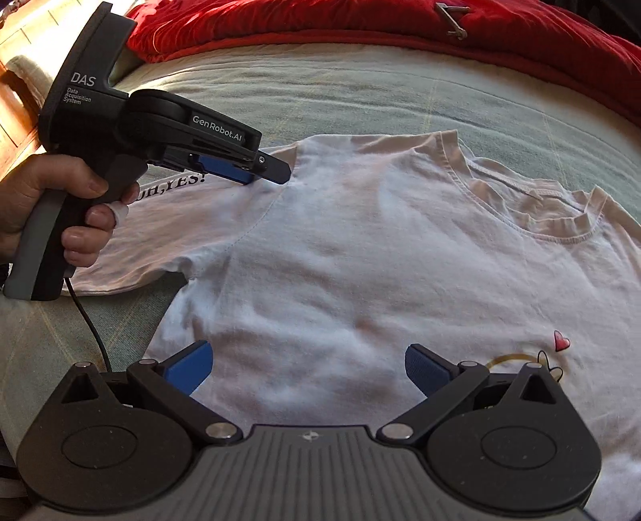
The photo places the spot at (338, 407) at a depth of 0.15 metres.
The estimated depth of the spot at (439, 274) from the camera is 0.18 metres.
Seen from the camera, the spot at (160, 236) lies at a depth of 0.24 metres.
